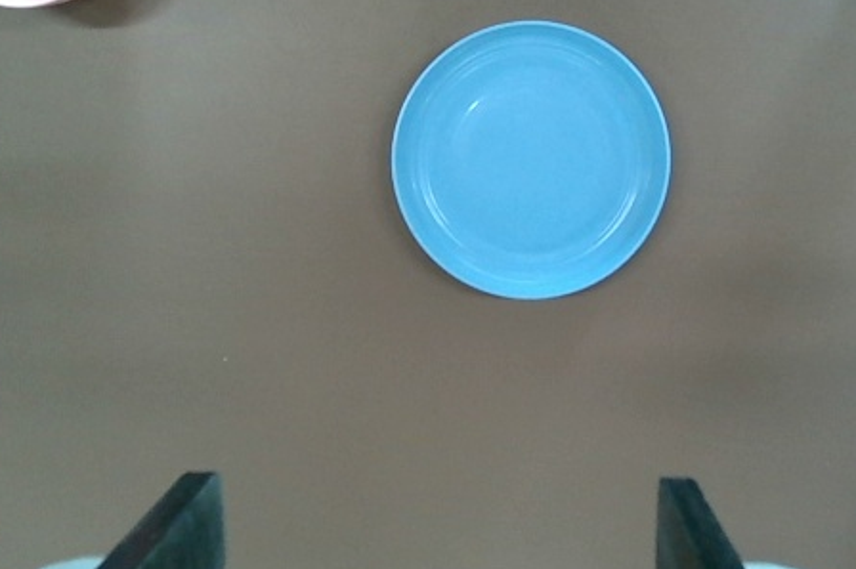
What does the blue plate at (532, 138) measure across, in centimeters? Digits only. 20.0
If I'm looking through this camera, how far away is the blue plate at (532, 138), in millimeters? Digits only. 542
